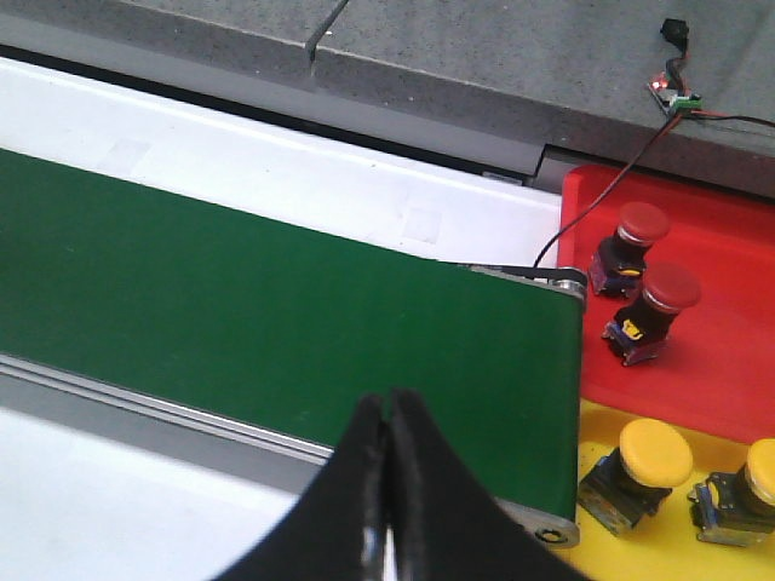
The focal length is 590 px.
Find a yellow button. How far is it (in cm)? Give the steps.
Position in the image: (658, 459)
Edges: (621, 453), (690, 453)
Apparent size = 690 - 621 = 69 px
Real size: about 3.5 cm
Depth = focal length * real size / apparent size = 590 * 3.5 / 69 = 29.9 cm
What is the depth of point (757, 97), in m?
0.53
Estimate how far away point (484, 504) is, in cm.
7.5
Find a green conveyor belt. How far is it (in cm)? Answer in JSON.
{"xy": [254, 320], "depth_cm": 35.0}
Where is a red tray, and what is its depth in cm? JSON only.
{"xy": [709, 384], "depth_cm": 43.2}
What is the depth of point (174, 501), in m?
0.35
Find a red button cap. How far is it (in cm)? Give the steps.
Position in the image: (671, 287)
Edges: (643, 287), (699, 287)
Apparent size = 699 - 643 = 56 px
Real size: about 3.5 cm
Depth = focal length * real size / apparent size = 590 * 3.5 / 56 = 36.9 cm
